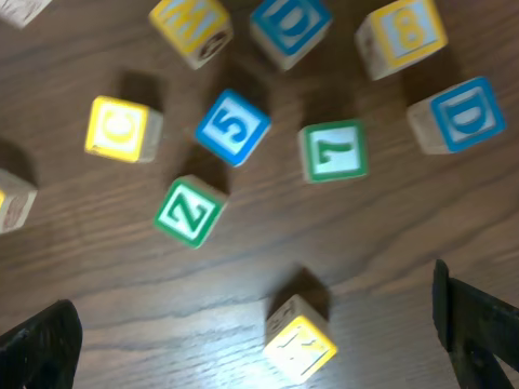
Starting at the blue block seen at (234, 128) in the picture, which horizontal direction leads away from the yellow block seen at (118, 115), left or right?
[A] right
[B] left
A
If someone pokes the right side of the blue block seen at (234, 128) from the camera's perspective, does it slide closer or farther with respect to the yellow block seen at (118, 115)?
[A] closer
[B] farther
A
